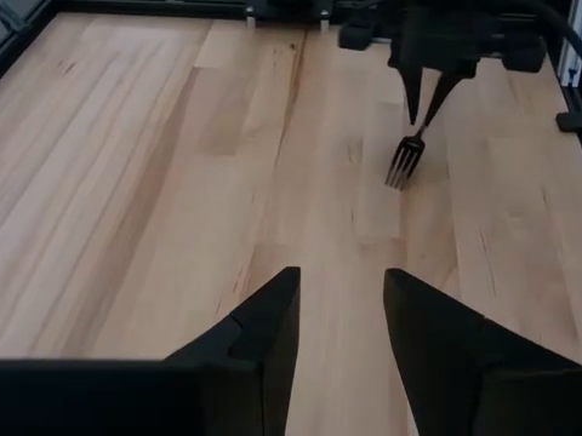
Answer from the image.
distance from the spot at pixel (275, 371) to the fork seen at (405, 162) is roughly 36.3 centimeters
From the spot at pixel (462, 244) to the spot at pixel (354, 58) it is 30.1 centimeters.
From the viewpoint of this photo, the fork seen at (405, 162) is 40.2 centimeters away.
